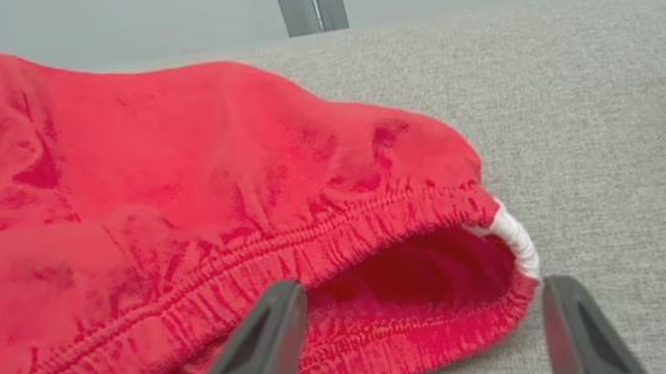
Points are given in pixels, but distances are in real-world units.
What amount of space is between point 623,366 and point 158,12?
740mm

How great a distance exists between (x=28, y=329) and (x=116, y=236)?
0.104 feet

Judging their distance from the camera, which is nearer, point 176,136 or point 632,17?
point 176,136

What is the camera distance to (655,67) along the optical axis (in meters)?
0.26

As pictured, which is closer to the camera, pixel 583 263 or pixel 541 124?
pixel 583 263

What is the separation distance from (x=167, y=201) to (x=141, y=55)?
24.57 inches

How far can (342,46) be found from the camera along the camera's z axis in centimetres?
36.7

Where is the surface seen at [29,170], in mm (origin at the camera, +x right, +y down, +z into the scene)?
(-109, -5, 231)

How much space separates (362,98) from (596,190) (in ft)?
0.41

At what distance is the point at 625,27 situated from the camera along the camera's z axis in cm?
30.3

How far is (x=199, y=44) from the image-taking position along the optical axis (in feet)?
2.48

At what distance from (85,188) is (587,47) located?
0.758 ft

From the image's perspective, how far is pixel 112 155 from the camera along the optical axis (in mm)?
238

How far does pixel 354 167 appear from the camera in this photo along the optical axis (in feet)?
0.56

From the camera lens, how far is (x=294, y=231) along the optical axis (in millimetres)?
163

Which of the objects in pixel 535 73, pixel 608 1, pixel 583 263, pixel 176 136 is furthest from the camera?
pixel 608 1

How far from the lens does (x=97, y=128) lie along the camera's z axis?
0.815ft

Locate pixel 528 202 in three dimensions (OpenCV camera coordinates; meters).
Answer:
(0.068, 0.005, 0.203)

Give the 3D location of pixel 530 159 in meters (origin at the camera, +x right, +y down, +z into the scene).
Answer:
(0.075, -0.011, 0.223)

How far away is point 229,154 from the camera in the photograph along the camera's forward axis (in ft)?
0.63

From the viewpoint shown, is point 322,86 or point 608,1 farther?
point 608,1

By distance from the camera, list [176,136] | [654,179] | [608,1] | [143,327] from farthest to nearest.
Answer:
1. [608,1]
2. [176,136]
3. [654,179]
4. [143,327]

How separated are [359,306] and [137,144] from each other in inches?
4.76
